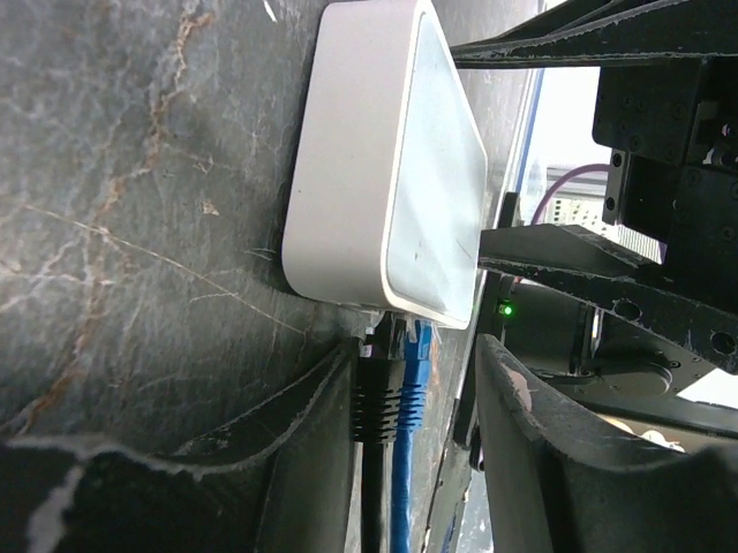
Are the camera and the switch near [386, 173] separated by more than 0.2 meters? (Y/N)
N.

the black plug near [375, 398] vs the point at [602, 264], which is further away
The point at [602, 264].

